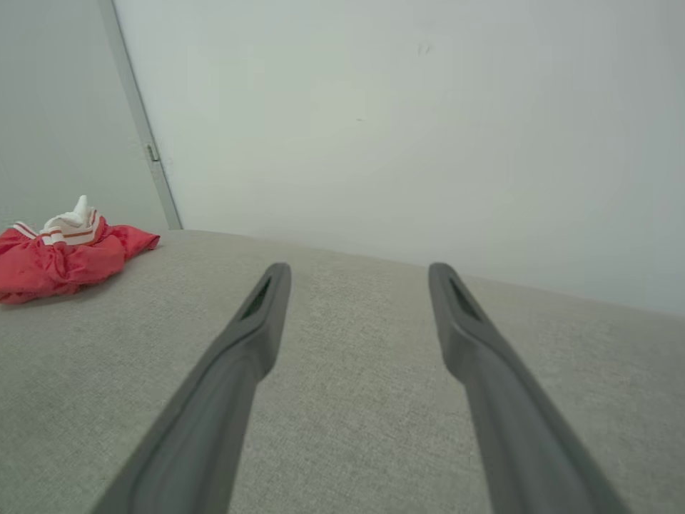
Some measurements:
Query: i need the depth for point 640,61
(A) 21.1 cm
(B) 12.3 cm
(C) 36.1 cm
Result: C
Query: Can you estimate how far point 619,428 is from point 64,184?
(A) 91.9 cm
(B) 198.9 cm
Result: A
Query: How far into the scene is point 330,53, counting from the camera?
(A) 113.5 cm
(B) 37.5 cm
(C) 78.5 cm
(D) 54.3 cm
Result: D
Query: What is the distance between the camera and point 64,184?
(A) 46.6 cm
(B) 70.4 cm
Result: B
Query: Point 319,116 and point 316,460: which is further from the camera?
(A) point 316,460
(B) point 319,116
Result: B
